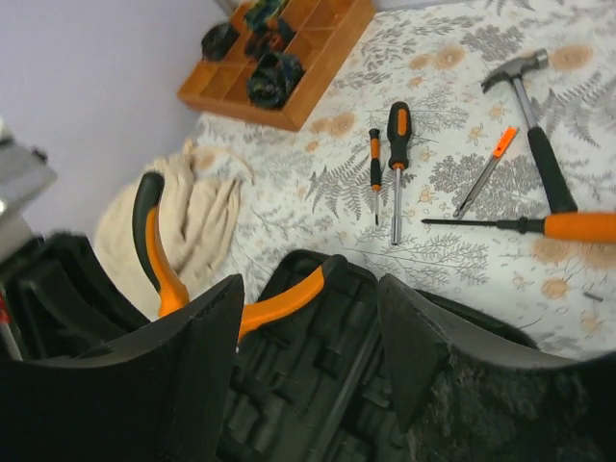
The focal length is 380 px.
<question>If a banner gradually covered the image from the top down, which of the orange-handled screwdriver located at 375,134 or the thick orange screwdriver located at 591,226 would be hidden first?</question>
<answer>the orange-handled screwdriver</answer>
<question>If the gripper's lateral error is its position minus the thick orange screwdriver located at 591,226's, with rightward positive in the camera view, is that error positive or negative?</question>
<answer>negative</answer>
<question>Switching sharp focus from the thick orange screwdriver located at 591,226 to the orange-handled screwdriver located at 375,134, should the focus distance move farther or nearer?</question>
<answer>farther</answer>
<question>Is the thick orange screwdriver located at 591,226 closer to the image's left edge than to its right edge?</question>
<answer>no</answer>
